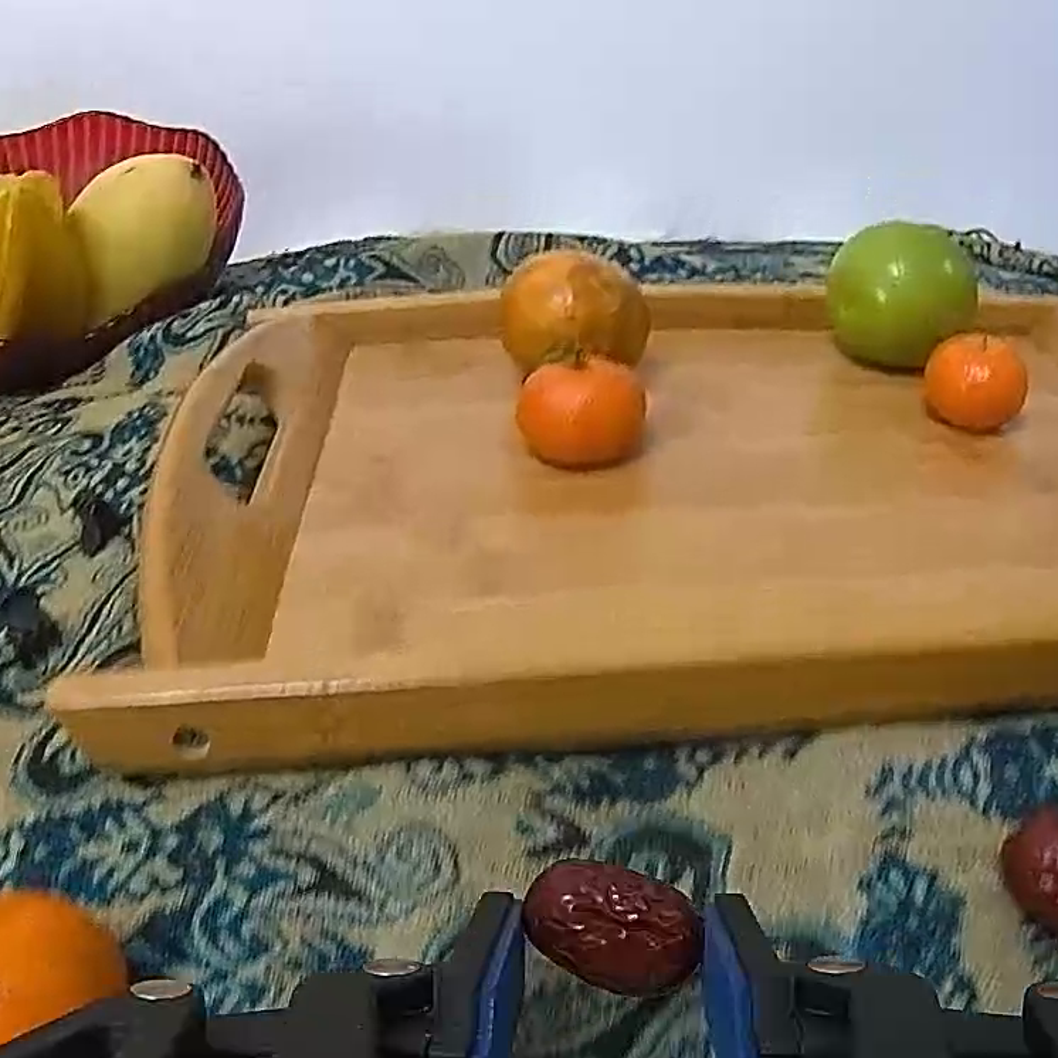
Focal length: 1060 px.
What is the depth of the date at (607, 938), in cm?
15.9
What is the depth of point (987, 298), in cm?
43.6
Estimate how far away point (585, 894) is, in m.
0.152
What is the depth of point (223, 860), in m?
0.211
